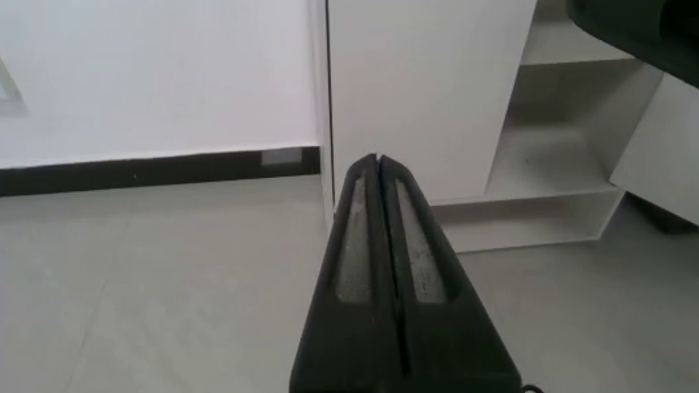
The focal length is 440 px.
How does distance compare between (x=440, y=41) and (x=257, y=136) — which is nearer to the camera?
(x=440, y=41)

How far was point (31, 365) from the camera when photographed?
0.613m

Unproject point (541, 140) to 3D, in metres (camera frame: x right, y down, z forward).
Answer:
(0.342, -0.101, 0.773)

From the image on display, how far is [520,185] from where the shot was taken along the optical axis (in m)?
0.702

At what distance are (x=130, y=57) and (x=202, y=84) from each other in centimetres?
11.9

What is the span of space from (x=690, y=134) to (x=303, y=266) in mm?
593

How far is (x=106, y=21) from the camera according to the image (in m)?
0.660

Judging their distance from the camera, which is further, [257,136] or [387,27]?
[257,136]

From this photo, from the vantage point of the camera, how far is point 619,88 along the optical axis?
2.161ft

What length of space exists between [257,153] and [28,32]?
41.0 cm

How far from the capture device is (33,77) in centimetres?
69.7

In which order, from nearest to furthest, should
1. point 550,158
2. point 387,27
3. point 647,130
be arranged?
point 387,27
point 647,130
point 550,158

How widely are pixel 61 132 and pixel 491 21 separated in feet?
2.433

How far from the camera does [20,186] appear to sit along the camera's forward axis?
0.813 m

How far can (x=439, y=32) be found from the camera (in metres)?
0.480

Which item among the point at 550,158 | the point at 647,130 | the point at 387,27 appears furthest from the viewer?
the point at 550,158

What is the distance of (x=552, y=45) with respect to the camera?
1.947 feet

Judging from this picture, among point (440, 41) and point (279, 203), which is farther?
point (279, 203)

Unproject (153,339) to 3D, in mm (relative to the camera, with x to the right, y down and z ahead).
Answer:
(-296, 215, 645)

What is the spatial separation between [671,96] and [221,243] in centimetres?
71.3

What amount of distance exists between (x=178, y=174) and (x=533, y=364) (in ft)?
2.308

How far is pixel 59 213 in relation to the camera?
804 millimetres

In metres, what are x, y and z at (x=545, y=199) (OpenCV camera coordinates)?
(0.377, 0.006, 0.837)
